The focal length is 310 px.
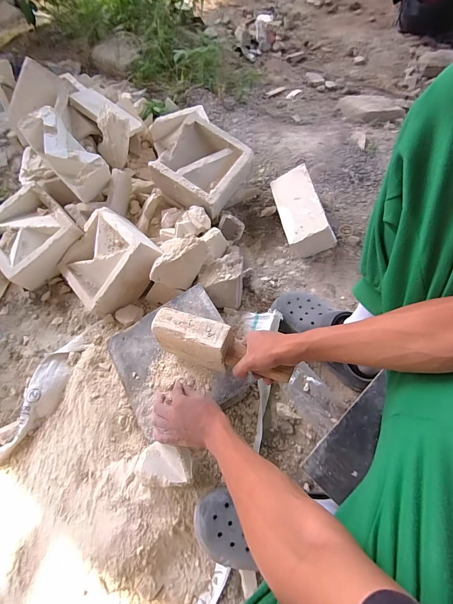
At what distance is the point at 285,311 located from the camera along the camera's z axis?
2.151ft

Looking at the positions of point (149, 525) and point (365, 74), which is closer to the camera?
point (149, 525)

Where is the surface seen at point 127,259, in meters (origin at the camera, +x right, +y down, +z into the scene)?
(-0.213, -0.091, 0.658)

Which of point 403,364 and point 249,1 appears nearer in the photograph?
point 403,364

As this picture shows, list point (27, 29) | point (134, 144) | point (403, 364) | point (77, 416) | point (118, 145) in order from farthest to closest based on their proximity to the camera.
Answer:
point (27, 29)
point (134, 144)
point (118, 145)
point (77, 416)
point (403, 364)

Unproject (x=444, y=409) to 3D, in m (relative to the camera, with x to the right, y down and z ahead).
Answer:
(0.240, 0.118, 0.337)

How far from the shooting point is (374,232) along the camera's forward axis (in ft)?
1.516

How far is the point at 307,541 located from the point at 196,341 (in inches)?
12.02

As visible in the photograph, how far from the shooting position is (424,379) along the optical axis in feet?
1.237

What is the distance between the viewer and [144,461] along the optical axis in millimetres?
523

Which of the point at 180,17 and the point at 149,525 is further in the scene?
the point at 180,17

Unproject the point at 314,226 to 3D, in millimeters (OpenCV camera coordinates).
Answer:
(205, -175, 709)

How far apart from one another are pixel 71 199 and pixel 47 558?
79.6 centimetres

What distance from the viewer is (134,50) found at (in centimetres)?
113.6

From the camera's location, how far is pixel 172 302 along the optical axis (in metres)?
0.672

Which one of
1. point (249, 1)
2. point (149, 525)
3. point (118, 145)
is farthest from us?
point (249, 1)

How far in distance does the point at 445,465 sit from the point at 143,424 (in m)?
0.473

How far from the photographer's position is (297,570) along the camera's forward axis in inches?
9.25

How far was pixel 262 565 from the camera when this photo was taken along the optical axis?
0.838ft

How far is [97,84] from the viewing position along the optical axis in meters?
1.143

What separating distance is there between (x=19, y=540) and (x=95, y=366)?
1.033 feet

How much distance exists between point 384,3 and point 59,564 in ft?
9.211

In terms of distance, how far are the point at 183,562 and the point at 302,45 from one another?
215.8 cm
